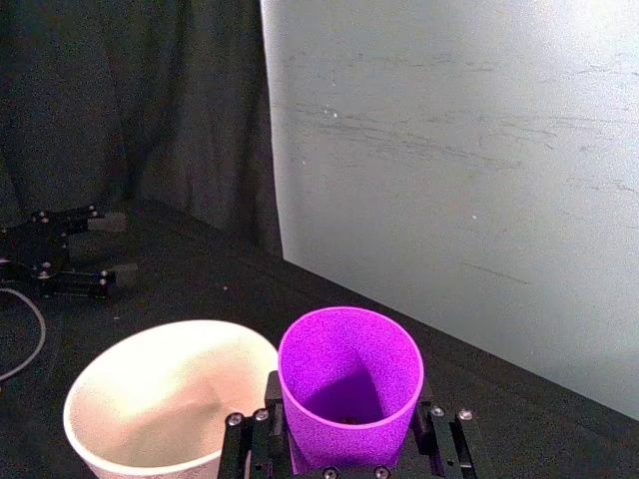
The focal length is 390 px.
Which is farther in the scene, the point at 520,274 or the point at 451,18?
the point at 520,274

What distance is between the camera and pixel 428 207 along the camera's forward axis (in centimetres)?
74.7

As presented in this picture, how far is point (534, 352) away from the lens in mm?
693

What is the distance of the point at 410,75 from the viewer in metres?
0.699

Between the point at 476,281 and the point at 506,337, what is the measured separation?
11.6cm

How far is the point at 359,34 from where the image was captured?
2.445 feet

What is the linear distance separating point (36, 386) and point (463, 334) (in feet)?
2.274

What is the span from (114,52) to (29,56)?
13.7 centimetres

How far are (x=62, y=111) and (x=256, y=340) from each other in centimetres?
68.9

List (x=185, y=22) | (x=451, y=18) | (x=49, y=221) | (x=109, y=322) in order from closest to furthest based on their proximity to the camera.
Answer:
(x=49, y=221) → (x=109, y=322) → (x=451, y=18) → (x=185, y=22)

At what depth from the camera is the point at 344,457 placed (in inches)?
4.92

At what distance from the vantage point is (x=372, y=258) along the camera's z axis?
2.882 ft

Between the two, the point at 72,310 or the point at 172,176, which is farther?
the point at 172,176

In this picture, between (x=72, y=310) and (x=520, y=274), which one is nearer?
(x=72, y=310)

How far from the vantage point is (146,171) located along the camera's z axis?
0.872 meters

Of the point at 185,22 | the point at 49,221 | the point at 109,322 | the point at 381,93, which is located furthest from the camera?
the point at 185,22

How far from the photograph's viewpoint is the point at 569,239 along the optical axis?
1.979 ft

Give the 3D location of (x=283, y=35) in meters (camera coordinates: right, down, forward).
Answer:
(-0.080, -0.457, 0.872)

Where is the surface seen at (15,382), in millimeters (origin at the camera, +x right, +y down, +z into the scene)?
(-291, 137, 374)

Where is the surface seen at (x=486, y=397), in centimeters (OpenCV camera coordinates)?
(15.4, 14.5, 35.8)

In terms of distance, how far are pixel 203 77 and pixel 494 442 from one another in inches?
33.23

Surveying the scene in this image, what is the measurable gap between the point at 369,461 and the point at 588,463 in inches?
11.08

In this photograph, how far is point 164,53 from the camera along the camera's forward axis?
2.618 ft
